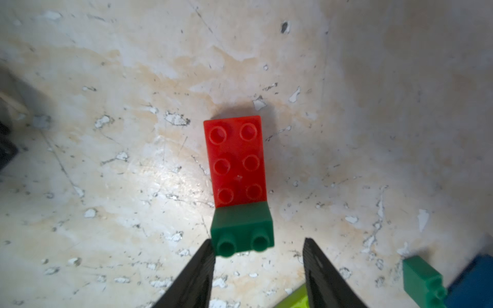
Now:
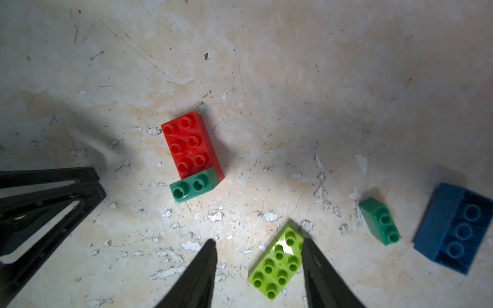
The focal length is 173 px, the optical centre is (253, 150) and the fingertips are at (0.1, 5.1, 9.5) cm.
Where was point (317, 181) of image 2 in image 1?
[371, 229]
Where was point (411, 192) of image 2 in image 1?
[454, 256]
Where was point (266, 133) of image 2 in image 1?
[333, 162]
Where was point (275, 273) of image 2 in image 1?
out of view
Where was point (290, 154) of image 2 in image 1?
[353, 194]
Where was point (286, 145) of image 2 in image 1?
[352, 183]
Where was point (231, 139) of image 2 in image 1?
[288, 159]
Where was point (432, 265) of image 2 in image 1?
out of view
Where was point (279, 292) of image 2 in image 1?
out of view
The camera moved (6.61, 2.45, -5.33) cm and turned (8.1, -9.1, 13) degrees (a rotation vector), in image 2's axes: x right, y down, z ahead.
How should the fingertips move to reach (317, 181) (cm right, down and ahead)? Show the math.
Match in image 1: (371, 229)
Lens distortion: small
Without the rotation = (371, 229) rotated by (-8.1, 9.1, -13) degrees = (451, 236)
Shift in x = 451 - 317 = 134 px
Pixels from centre = 451 - 253 = 198 px
Depth = (focal length * move right - pixels from centre * move ahead) / shift = (173 * 6.61 - 198 * (-5.33)) / 134 = (1143.53 - (-1055.34)) / 134 = 2198.87 / 134 = 16.4 cm
Right of the camera ~ 6.0 cm
Down from the camera ~ 2.7 cm
From the fingertips = (right, down, depth) - fingertips = (6.0, 2.7, 16.4) - (0.1, 5.1, 9.5) = (5.9, -2.4, 6.9) cm
If I closed now, would that point be between the fingertips? no
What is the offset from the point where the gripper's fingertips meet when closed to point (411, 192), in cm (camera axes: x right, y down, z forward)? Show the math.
Match in image 1: (454, 256)
Lens distortion: small
Without the rotation = (454, 256) rotated by (-8.1, 9.1, -13) degrees = (595, 256)
Shift in x = 595 - 411 = 184 px
Pixels from centre = 595 - 253 = 342 px
Depth = (focal length * move right - pixels from centre * move ahead) / shift = (173 * 6.61 - 342 * (-5.33)) / 184 = (1143.53 - (-1822.86)) / 184 = 2966.39 / 184 = 16.1 cm
Right of the camera ~ 14.7 cm
Down from the camera ~ 3.7 cm
From the fingertips = (right, down, depth) - fingertips = (14.7, 3.7, 16.1) - (0.1, 5.1, 9.5) = (14.6, -1.4, 6.6) cm
If I closed now, would that point be between the fingertips? no
